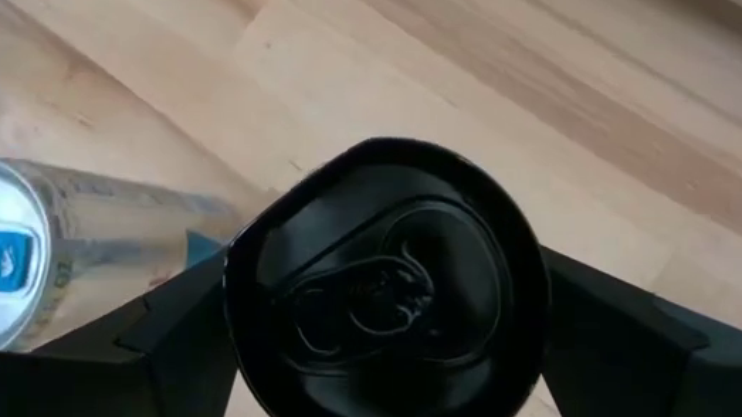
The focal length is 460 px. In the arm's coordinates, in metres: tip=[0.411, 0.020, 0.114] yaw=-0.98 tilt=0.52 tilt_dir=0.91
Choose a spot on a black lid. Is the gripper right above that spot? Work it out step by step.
Black lid: at (382, 280)
Spot straight below the gripper: (389, 255)
Gap right in the image ≈ 0.001 m
Gap up in the image ≈ -0.003 m
Image right, in the arm's axes = (cos(yaw), sin(yaw)) = (cos(-0.98), sin(-0.98)) = (0.557, -0.830)
Image up, in the arm's axes = (-sin(yaw), cos(yaw)) = (0.830, 0.557)
Move = gap right * image right + gap up * image up = 0.001 * (0.557, -0.830) + (-0.003) * (0.830, 0.557) = (-0.002, -0.003) m
Goal = tip + move = (0.411, 0.020) + (-0.002, -0.003) = (0.409, 0.017) m
Distance to move = sqrt((-0.002)^2 + (-0.003)^2) = 0.004 m
Lined up (within 0.02 m)? 0.004 < 0.02, so yes
